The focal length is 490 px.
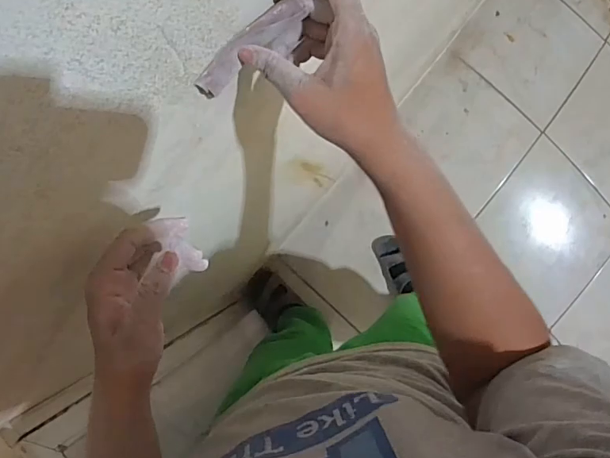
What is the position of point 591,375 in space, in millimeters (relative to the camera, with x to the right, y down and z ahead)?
(227, 103, 318)

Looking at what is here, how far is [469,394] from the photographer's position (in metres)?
0.38

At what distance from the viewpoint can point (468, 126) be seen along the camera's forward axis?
4.216 ft

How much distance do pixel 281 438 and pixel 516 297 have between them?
224mm

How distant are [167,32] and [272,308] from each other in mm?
1145

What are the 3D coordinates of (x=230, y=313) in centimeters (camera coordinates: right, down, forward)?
(-19.7, 22.7, 128.4)

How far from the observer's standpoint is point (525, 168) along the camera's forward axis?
4.196ft

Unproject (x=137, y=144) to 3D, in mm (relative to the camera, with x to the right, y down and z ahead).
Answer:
(-120, -63, 340)

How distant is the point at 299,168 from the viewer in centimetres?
91.9

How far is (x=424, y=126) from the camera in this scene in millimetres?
1299

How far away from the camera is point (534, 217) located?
127.7cm

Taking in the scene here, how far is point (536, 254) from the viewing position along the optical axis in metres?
1.29

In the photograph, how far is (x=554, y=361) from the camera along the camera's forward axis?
0.35 metres

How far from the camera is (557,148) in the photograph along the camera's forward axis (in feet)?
4.07

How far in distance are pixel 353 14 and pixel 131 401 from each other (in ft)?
1.05
